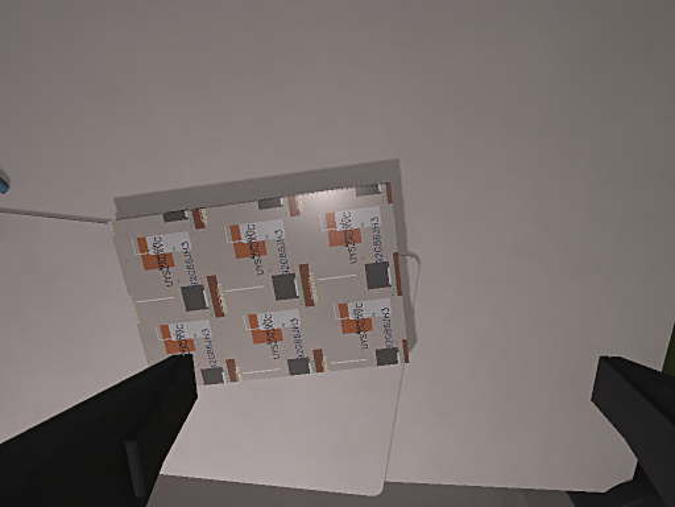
Query: How far sideways, vertically and forward or back is the point at (87, 394) from the tool tip? Give it in metres. Number only. Count right and down and forward as positive.
Result: (-0.250, 0.181, 0.241)
Query: Along the hand's up/down axis, how far is the point at (222, 440) from the gripper's pointing line? Give it in metres. Number only. Positive means down.
Result: 0.229
Query: What's the camera depth reading for the book at (268, 284)? Give it in metres. Number only.
Result: 0.354
Query: Could you tell me how far to the left or right the book at (268, 284) is from the fingers? Give it in metres. Number only. Count right as positive.
Result: -0.076
Query: What is the current distance between the fingertips and the point at (96, 371)? Give it in metres. Number only.
Result: 0.374
Query: Suppose you drive the end effector forward by 0.31 m. Would you still come up short of the point at (222, 440)?
Result: no
